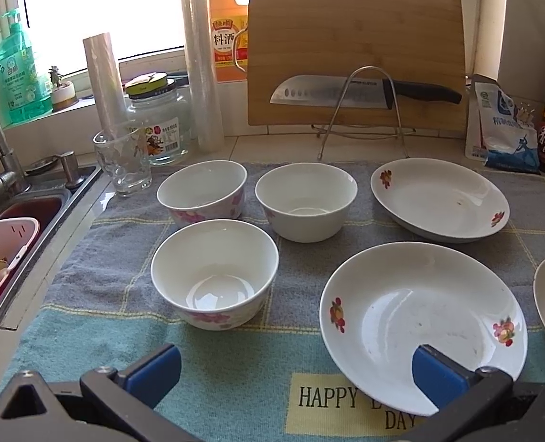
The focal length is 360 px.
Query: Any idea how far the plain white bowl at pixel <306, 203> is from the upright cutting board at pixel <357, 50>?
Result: 27.6 centimetres
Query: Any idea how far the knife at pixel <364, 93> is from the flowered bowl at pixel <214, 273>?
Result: 36.4 centimetres
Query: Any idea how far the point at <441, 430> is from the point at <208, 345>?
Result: 25.9 centimetres
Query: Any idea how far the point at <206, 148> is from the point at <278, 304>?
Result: 37.7 centimetres
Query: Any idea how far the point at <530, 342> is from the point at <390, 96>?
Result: 40.4 centimetres
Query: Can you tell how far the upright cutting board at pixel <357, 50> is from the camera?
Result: 50.8 centimetres
